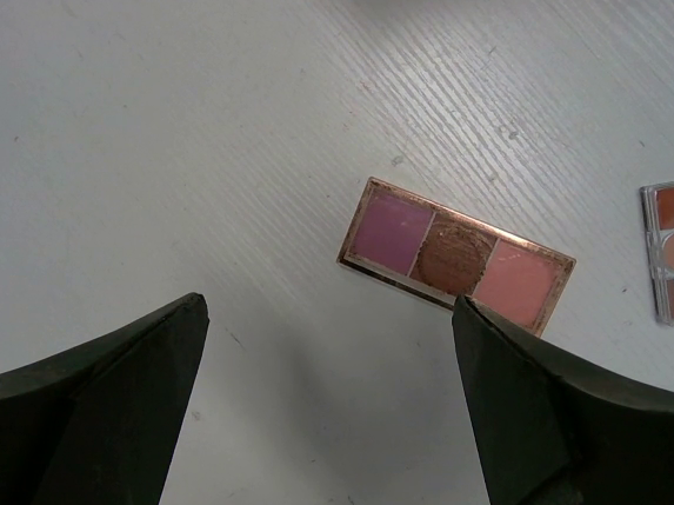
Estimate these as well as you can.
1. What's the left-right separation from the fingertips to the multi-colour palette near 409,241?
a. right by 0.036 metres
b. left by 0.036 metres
a
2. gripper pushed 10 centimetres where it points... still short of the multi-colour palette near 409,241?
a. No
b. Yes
a
